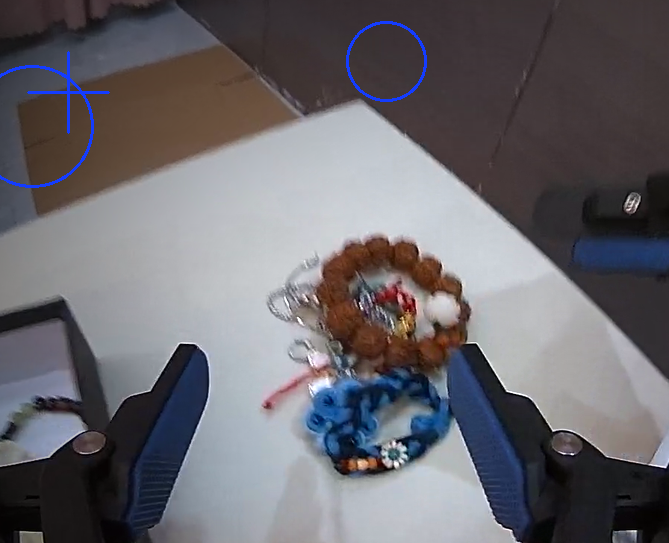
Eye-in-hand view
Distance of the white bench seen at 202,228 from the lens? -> 29.0 centimetres
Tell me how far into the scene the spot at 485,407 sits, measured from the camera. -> 9.1 centimetres
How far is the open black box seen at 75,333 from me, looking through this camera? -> 18.4 centimetres
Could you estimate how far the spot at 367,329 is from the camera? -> 23.3 centimetres
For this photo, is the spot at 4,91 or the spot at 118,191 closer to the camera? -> the spot at 118,191
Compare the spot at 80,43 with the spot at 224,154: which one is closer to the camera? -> the spot at 224,154
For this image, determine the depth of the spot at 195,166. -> 32.4 centimetres
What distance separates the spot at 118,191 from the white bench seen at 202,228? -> 7.5 centimetres
